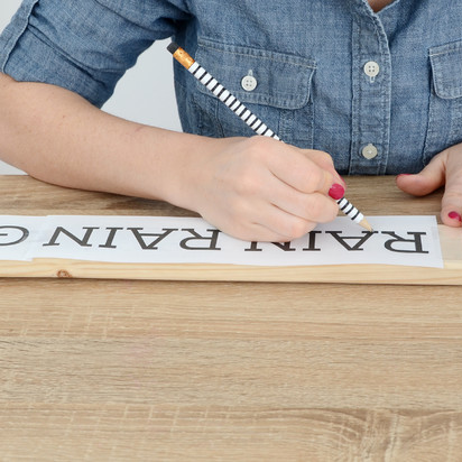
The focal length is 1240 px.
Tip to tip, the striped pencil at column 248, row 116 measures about 18 centimetres.
